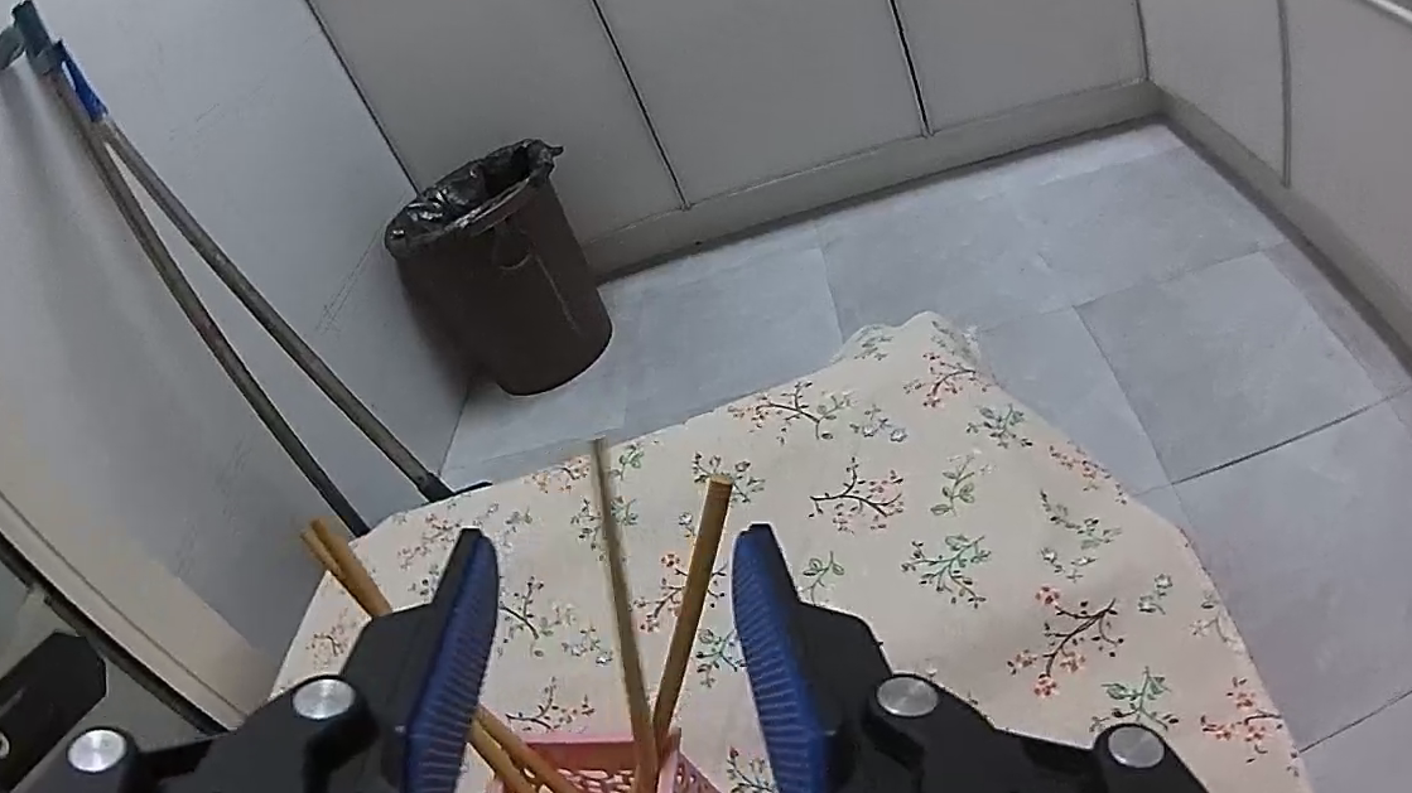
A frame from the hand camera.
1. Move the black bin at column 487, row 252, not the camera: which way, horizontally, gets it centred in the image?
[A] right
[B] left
[A]
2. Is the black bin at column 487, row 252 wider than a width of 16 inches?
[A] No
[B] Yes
[A]
